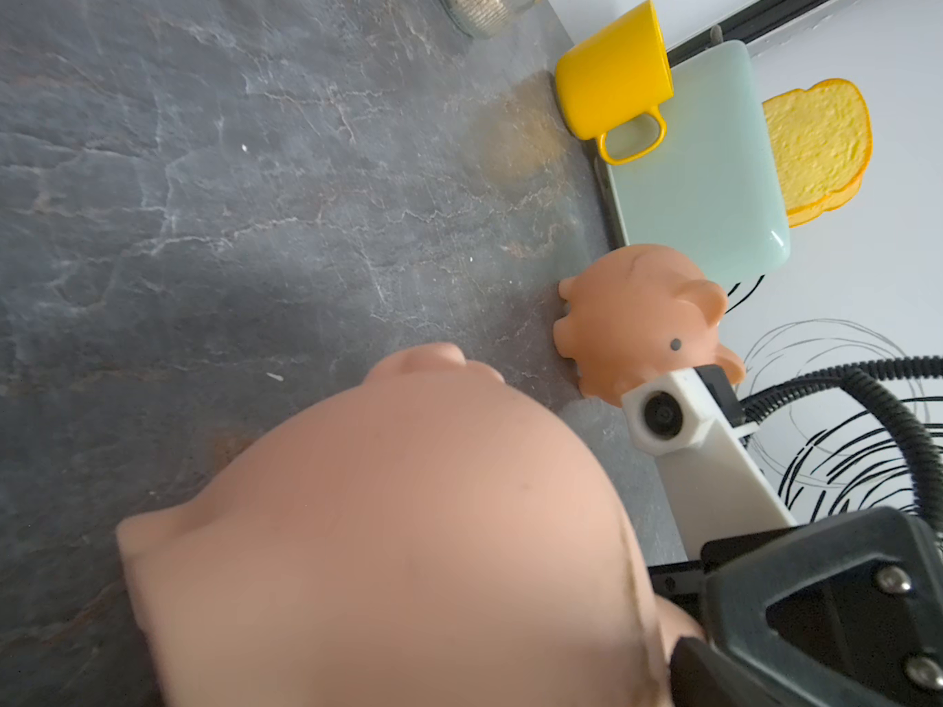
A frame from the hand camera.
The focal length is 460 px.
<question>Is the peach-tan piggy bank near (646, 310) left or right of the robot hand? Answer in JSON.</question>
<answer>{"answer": "right"}</answer>
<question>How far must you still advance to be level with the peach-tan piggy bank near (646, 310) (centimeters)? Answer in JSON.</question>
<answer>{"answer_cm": 22.4}</answer>
